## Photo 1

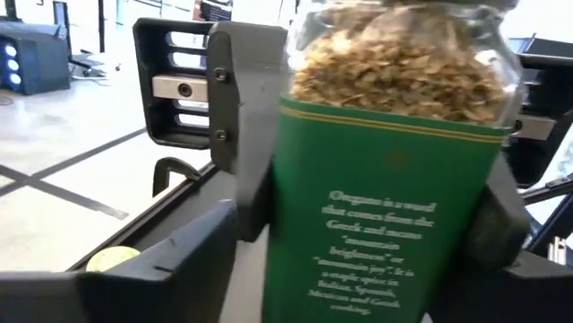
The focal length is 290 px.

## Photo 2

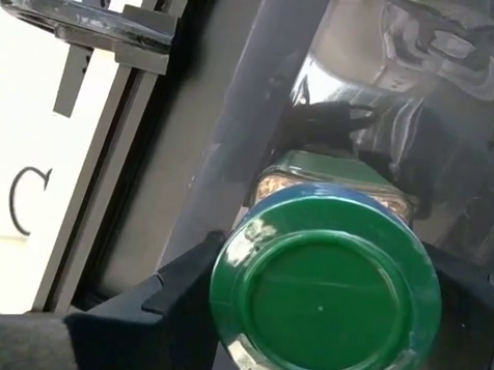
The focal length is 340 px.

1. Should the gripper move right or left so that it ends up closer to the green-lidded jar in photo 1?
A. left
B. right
B
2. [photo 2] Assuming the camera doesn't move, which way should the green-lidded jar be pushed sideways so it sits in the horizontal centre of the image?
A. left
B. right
A
